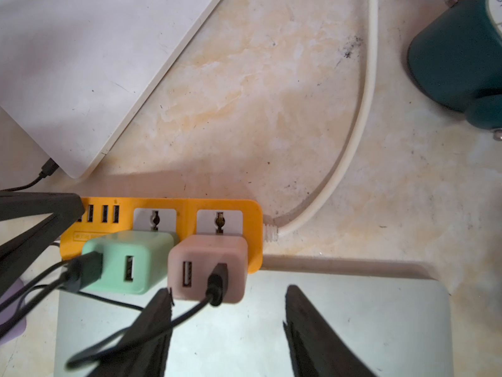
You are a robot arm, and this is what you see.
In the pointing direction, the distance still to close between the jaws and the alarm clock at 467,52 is 0.093 m.
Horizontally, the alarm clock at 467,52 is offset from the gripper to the right.
